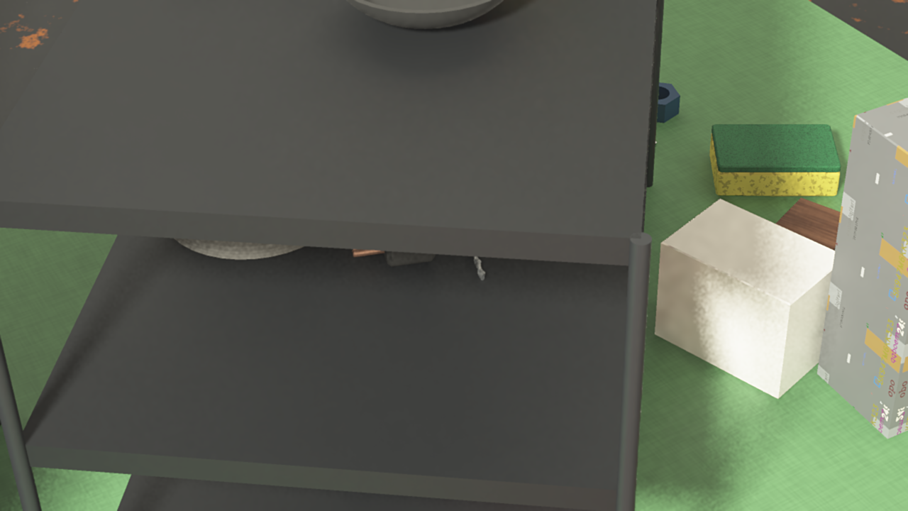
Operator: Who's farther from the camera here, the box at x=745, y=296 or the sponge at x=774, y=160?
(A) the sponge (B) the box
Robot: A
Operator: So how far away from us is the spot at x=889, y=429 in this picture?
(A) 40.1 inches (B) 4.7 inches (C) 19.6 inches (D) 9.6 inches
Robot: A
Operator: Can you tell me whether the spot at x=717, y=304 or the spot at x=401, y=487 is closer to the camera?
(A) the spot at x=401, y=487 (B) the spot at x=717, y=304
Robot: A
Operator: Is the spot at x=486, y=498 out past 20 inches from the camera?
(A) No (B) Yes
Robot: B
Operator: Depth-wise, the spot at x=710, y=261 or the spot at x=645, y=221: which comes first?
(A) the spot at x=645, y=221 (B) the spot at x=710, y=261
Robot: B
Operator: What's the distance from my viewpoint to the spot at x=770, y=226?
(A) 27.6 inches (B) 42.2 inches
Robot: B
